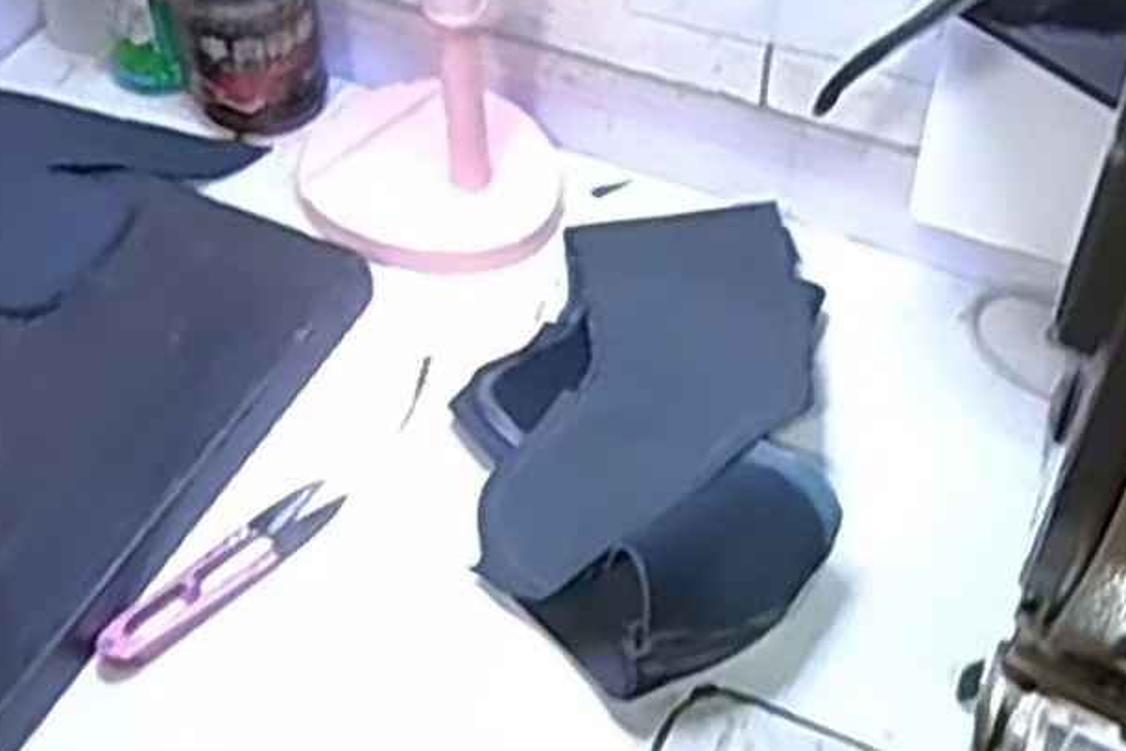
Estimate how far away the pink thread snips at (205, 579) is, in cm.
54.5
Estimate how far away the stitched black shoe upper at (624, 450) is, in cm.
57.3
